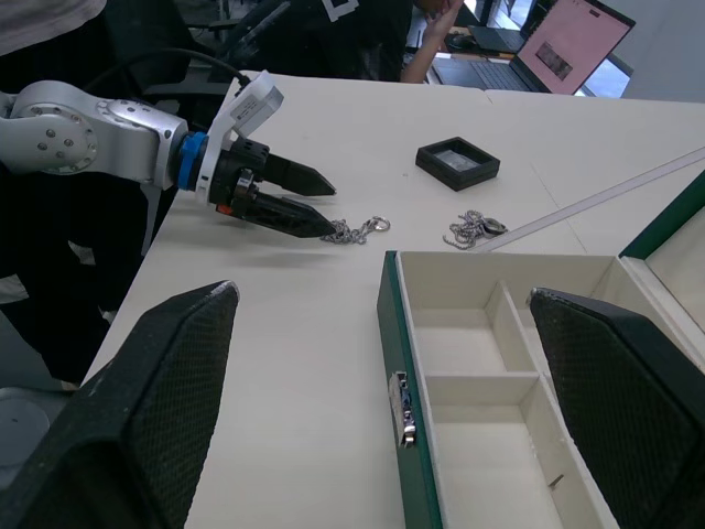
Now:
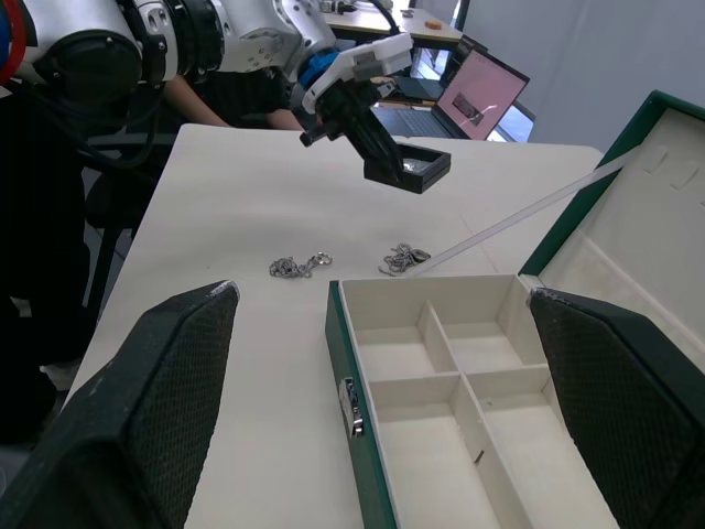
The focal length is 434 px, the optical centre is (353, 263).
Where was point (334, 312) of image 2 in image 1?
[388, 289]
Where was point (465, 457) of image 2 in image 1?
[537, 477]
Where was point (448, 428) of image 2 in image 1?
[518, 438]
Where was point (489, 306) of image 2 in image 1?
[576, 293]
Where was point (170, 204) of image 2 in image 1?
hidden
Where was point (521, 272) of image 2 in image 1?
[623, 254]
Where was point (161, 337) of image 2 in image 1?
on the gripper
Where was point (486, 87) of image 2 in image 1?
[578, 35]
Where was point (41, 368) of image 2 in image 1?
[103, 314]
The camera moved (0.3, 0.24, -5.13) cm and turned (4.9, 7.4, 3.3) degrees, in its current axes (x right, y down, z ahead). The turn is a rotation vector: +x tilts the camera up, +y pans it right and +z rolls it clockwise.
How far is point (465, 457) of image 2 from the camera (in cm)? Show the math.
Match in image 1: (537, 477)
Lens distortion: small
Without the rotation = (537, 477) rotated by (-4.9, -7.4, -3.3) degrees = (493, 504)
Shift in y = 504 − 457 = 47 px
Pixels from centre = 504 − 263 = 241 px
Depth = (focal length × move down − pixels from centre × move ahead) / shift = (434 × 0.24 − 241 × (-5.13)) / 47 = (104.16 − (-1236.33)) / 47 = 1340.49 / 47 = 28.5 cm
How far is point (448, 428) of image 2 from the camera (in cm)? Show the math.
Match in image 1: (518, 438)
Lens distortion: small
Without the rotation = (518, 438) rotated by (-4.9, -7.4, -3.3) degrees = (472, 466)
Shift in y = 466 − 428 = 38 px
Pixels from centre = 466 − 263 = 203 px
Depth = (focal length × move down − pixels from centre × move ahead) / shift = (434 × 0.24 − 203 × (-5.13)) / 38 = (104.16 − (-1041.39)) / 38 = 1145.55 / 38 = 30.1 cm
